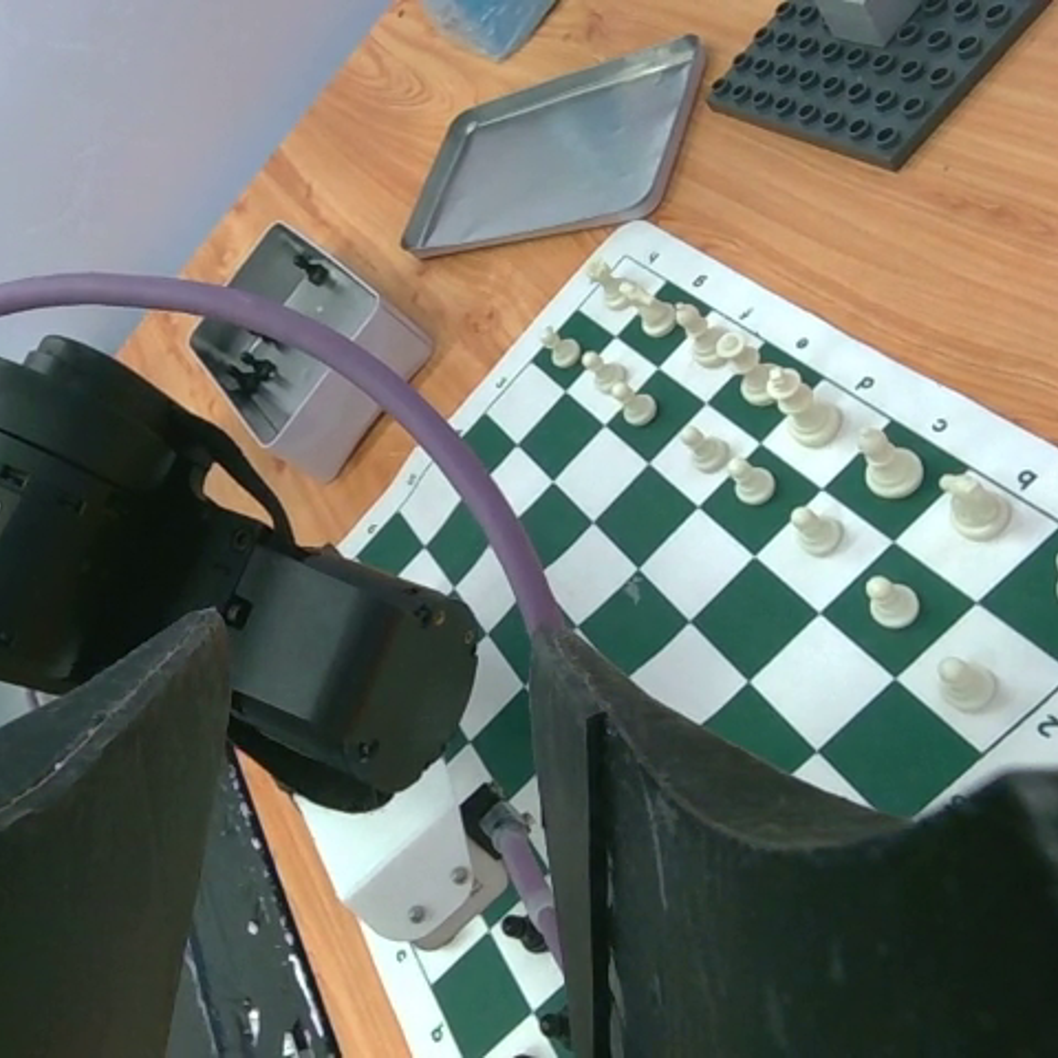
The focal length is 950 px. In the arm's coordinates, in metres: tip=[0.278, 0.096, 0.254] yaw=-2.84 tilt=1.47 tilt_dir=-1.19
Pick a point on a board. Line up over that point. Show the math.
Board: at (724, 616)
Where the gripper would land: (844, 891)
Gap right in the image ≈ -0.022 m
Gap up in the image ≈ 0.108 m
Image right, in the arm's axes = (cos(yaw), sin(yaw)) = (cos(-2.84), sin(-2.84)) = (-0.955, -0.297)
Image up, in the arm's axes = (-sin(yaw), cos(yaw)) = (0.297, -0.955)
Move = gap right · image right + gap up · image up = -0.022 · (-0.955, -0.297) + 0.108 · (0.297, -0.955) = (0.053, -0.097) m
Target = tip + move = (0.278, 0.096) + (0.053, -0.097) = (0.331, -0.001) m
Distance to move = √(0.053² + (-0.097)²) = 0.111 m
Lined up to begin with (within 0.02 m)? 0.111 ≥ 0.02, so no
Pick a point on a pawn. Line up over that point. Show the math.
Pawn: at (893, 600)
Where the gripper would land: (844, 891)
Gap right in the image ≈ 0.042 m
Gap up in the image ≈ 0.090 m
Image right, in the arm's axes = (cos(yaw), sin(yaw)) = (cos(-2.84), sin(-2.84)) = (-0.955, -0.297)
Image up, in the arm's axes = (-sin(yaw), cos(yaw)) = (0.297, -0.955)
Move = gap right · image right + gap up · image up = 0.042 · (-0.955, -0.297) + 0.090 · (0.297, -0.955) = (-0.013, -0.098) m
Target = tip + move = (0.278, 0.096) + (-0.013, -0.098) = (0.265, -0.002) m
Distance to move = √((-0.013)² + (-0.098)²) = 0.099 m
Lined up to begin with (within 0.02 m)? 0.099 ≥ 0.02, so no
